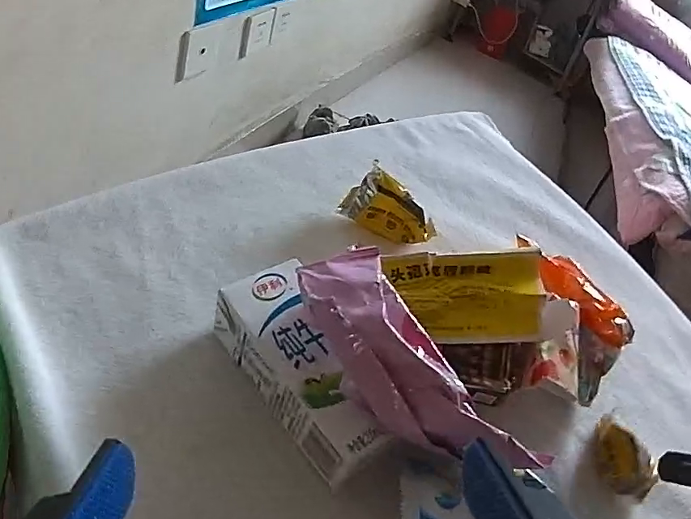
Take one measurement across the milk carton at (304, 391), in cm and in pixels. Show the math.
Real span: about 11.2 cm
Edges: (247, 277), (347, 478)
Span in the image = sqrt((347 - 247)^2 + (478 - 277)^2) = 225 px
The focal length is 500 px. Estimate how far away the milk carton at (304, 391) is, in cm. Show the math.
Depth = focal length * real span / span in the image = 500 * 11.2 / 225 = 24.9 cm
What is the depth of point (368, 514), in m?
0.232
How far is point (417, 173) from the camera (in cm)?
42.8
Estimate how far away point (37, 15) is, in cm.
42.2
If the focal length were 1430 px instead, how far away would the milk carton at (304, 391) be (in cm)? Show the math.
Depth = focal length * real span / span in the image = 1430 * 11.2 / 225 = 71.2 cm
